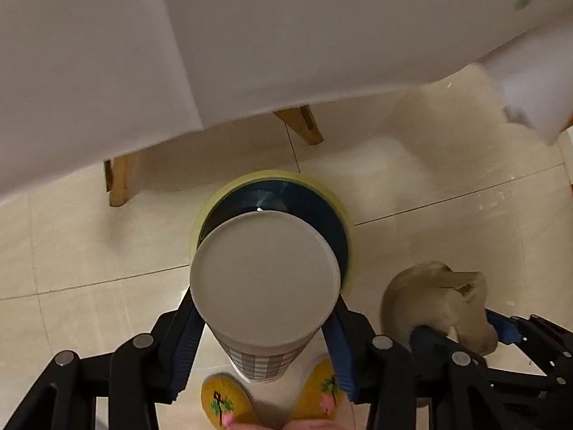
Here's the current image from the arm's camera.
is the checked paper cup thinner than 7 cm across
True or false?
true
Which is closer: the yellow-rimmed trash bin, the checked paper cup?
the checked paper cup
